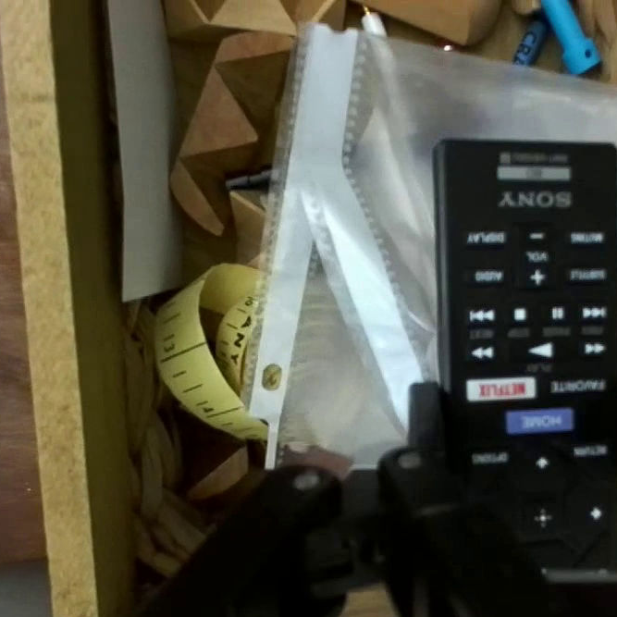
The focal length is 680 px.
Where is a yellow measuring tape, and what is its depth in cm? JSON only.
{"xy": [200, 373], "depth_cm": 22.3}
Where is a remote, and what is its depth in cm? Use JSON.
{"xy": [529, 262], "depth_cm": 15.6}
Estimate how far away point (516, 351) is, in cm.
15.6
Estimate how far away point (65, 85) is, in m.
0.160
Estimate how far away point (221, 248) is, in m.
0.261
